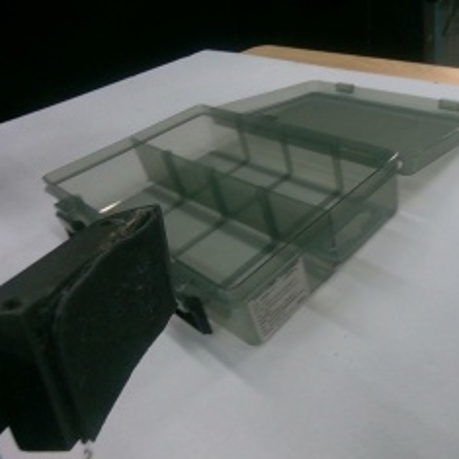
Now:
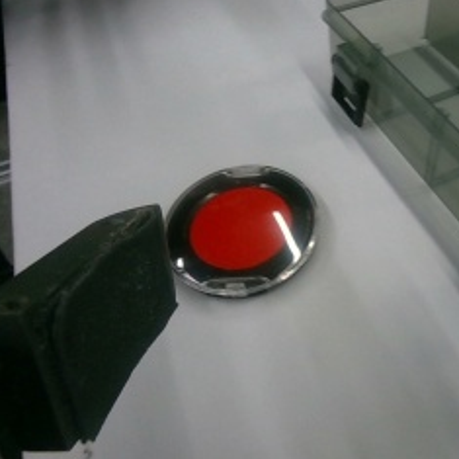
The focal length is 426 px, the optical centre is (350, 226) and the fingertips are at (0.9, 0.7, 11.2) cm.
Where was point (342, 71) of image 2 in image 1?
[63, 220]
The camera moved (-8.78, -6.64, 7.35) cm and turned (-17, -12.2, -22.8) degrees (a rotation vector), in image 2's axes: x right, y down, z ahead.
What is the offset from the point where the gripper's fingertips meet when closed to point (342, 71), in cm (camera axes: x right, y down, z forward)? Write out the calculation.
In image 1: (63, 220)
Lens distortion: small
Corrected for the turn = (63, 220) rotated by (17, 12.2, 22.8) degrees = (208, 7)
Disparity in x = 208 - 342 = -134 px
Pixels from centre = 208 - 350 = -142 px
Depth = (focal length · move right - pixels from centre · move ahead) / disparity = (426 · (-8.78) - (-142) · 7.35) / (-134) = (-3740.28 - (-1043.7)) / (-134) = -2696.58 / (-134) = 20.1 cm
Right of the camera = (x - centre x) · depth / focal length = (342 - 350) · 20.1 / 426 = -0.4 cm
Down from the camera = (y - centre y) · depth / focal length = (71 - 226) · 20.1 / 426 = -7.3 cm
From the fingertips = (right, down, depth) - fingertips = (-0.4, -7.3, 20.1) - (0.9, 0.7, 11.2) = (-1.3, -8.0, 8.9) cm
If I closed now, would that point be between the fingertips? no
